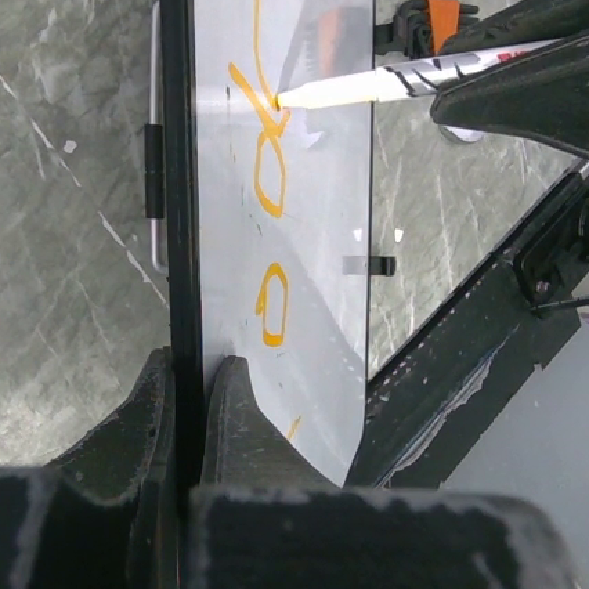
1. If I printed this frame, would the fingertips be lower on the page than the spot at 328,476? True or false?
false
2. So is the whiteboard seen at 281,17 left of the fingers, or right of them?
right
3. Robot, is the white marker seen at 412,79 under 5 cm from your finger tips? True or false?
false
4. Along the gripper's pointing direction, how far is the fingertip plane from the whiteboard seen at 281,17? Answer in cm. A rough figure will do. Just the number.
10
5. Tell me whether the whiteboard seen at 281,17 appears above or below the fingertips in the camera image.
above
